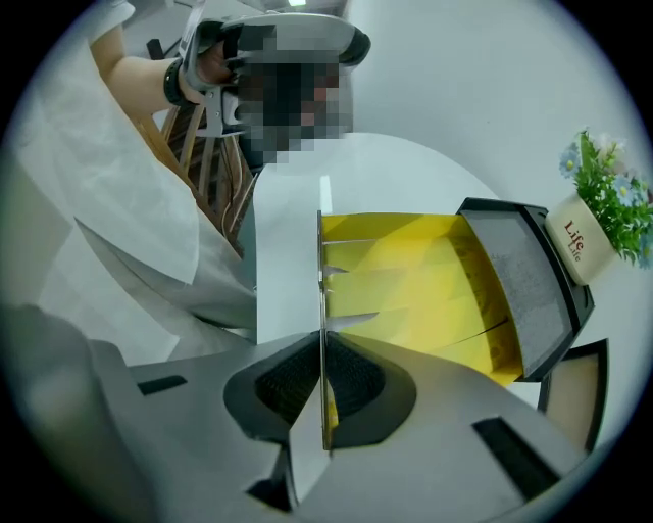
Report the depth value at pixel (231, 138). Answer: 106.0 centimetres
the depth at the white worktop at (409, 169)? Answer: 31.0 centimetres
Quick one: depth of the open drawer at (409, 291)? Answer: 15.2 centimetres
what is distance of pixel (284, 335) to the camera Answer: 16.1 centimetres
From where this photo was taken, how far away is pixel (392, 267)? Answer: 16.2 centimetres
